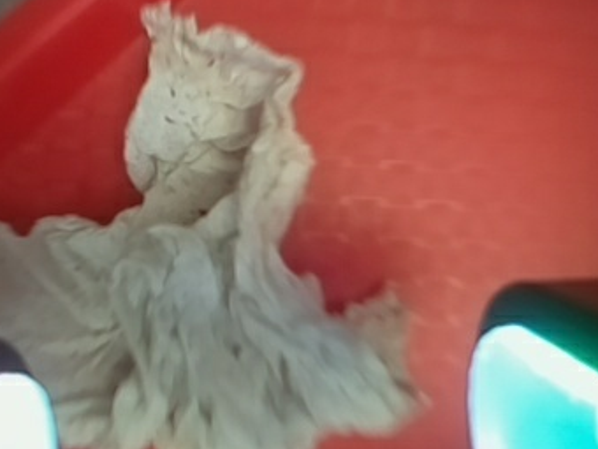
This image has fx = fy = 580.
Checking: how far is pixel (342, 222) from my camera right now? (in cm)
I'd estimate 12.3 cm.

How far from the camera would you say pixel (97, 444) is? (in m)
The depth is 0.111 m.

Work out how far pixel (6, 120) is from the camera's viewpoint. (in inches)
Around 4.4 in.

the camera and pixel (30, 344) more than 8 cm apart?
Yes.

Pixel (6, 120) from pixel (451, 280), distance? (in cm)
It's about 9.7 cm.

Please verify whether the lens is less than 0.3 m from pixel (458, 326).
Yes.

